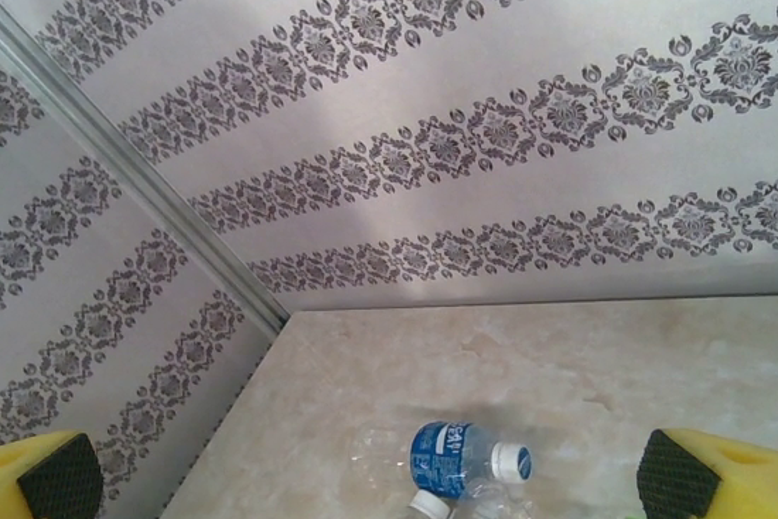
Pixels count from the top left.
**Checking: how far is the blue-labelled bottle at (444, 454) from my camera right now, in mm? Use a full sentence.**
In camera coordinates, the blue-labelled bottle at (444, 454) has a depth of 452 millimetres.

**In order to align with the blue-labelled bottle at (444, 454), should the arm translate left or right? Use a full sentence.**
With the gripper as reference, the blue-labelled bottle at (444, 454) sits to the right.

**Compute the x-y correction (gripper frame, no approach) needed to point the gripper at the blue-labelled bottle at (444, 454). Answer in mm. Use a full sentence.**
To center the blue-labelled bottle at (444, 454) on the tool axis, the gripper moves 63 millimetres to the right and 276 millimetres down.

